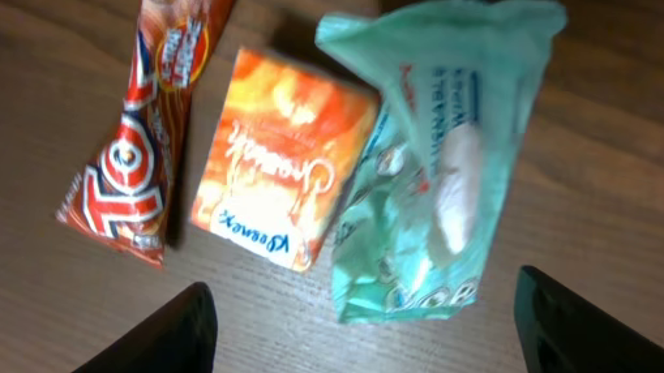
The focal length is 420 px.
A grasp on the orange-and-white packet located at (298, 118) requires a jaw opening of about 5 centimeters.
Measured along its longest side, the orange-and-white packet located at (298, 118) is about 7 centimeters.
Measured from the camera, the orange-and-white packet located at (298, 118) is 15 centimeters away.
